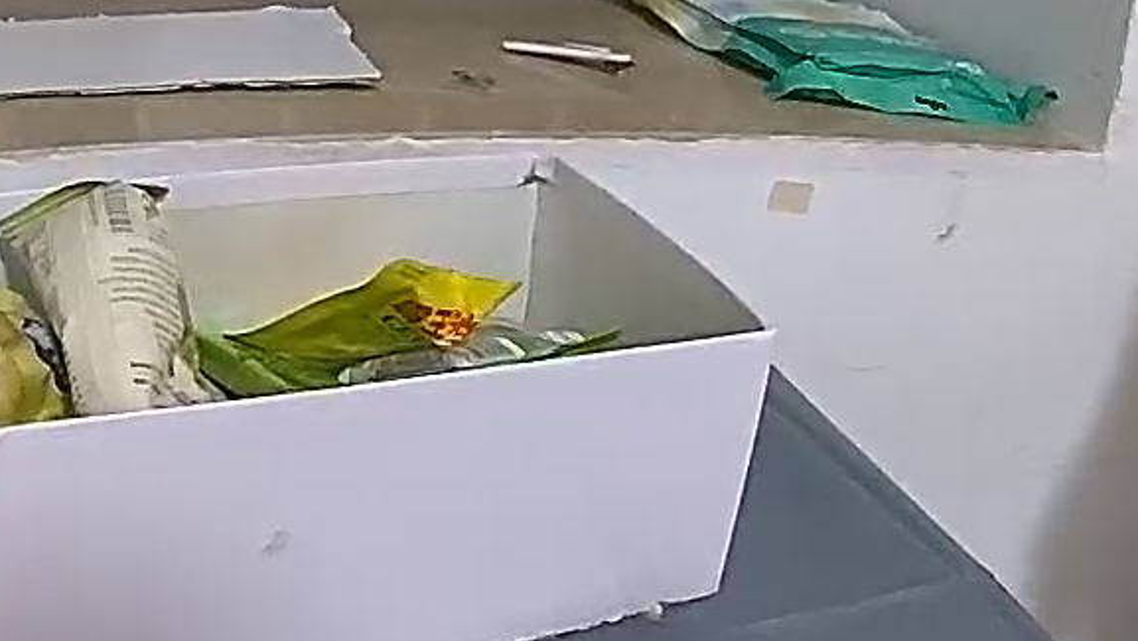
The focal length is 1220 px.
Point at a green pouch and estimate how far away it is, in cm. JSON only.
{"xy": [837, 38], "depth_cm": 77.4}
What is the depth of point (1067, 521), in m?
0.93
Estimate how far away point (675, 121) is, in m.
0.67
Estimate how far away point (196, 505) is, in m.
0.36
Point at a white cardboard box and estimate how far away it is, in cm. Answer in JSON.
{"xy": [361, 513], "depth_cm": 38.6}
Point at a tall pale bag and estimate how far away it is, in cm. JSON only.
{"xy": [105, 284], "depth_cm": 42.1}
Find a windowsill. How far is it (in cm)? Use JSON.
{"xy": [125, 117], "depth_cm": 61.2}
